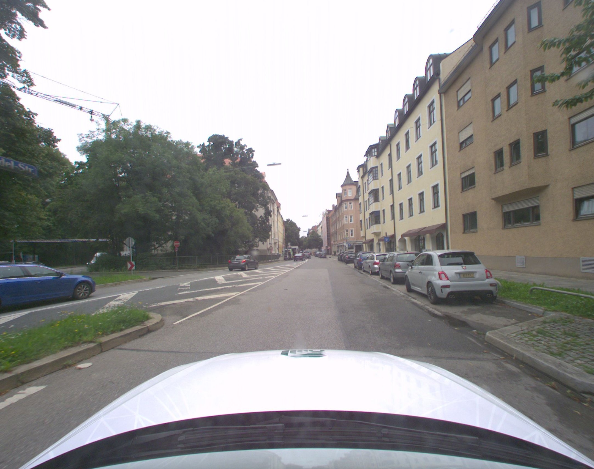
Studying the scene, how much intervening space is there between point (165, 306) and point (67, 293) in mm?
4545

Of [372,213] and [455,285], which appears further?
[372,213]

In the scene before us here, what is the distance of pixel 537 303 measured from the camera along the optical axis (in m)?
6.14

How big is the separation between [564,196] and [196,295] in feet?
49.5

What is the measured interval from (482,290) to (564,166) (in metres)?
8.39

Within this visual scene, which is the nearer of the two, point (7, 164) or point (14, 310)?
point (7, 164)

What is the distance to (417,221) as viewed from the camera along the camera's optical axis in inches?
1013

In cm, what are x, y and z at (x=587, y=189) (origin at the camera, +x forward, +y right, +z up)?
(1009, 1097, 165)

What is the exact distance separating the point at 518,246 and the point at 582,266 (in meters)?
3.20

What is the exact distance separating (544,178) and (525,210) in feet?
15.9

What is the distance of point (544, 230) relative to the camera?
1179 cm

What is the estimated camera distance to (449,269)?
7186 millimetres

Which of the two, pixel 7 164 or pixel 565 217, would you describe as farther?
pixel 565 217

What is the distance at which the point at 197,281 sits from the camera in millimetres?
15308

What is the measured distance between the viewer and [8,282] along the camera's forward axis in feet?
25.6

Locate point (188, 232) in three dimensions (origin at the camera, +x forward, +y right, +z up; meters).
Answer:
(26.59, -10.69, 0.17)

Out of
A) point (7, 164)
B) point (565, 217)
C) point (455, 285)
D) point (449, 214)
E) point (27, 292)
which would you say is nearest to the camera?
point (7, 164)

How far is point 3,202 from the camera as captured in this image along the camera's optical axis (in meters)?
12.1

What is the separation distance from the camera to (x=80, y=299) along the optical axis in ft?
32.8

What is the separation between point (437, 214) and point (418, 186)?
15.1 feet

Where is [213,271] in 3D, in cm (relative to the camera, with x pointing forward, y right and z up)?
(2391, -750, -337)

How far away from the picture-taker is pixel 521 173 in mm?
12434

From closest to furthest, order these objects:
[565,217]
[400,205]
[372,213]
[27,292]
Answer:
[27,292] → [565,217] → [400,205] → [372,213]
